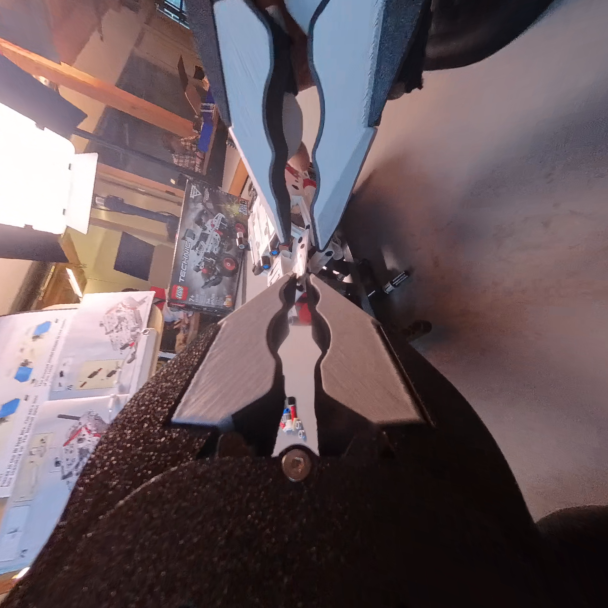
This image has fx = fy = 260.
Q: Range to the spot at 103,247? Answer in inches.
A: Estimated at 160.0 in.
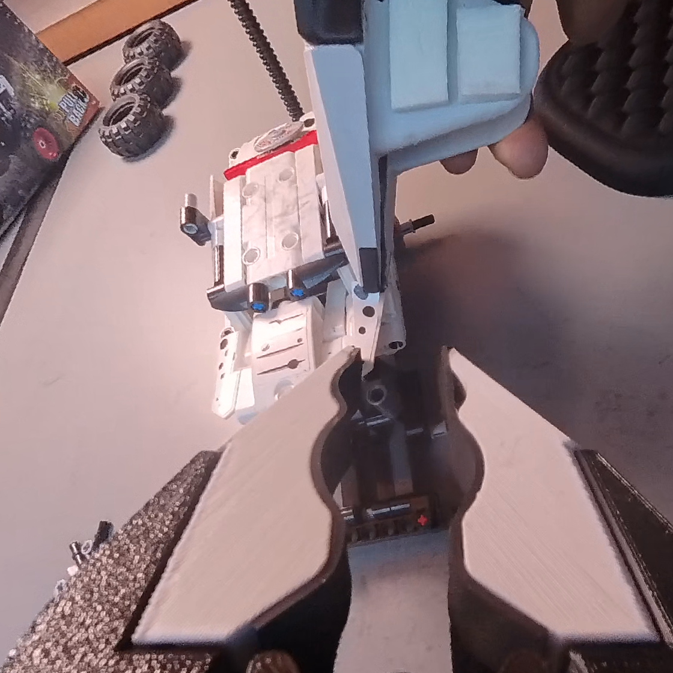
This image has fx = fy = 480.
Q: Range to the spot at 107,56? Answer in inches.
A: Estimated at 25.0 in.
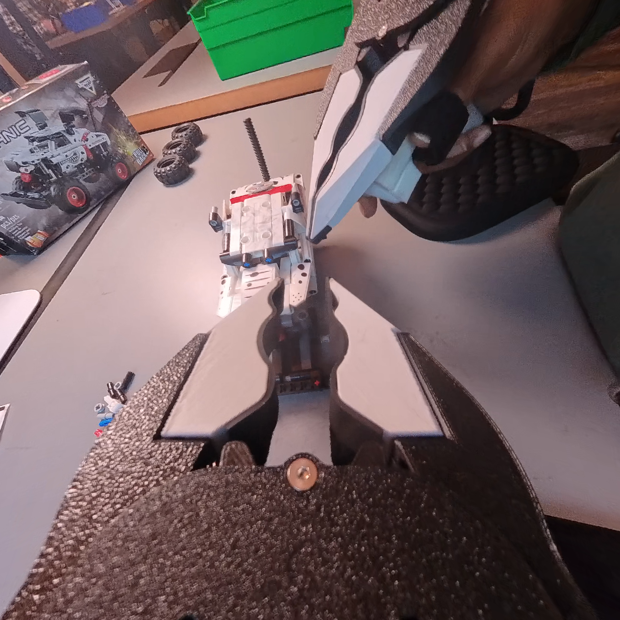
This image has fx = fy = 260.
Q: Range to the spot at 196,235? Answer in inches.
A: Estimated at 13.6 in.
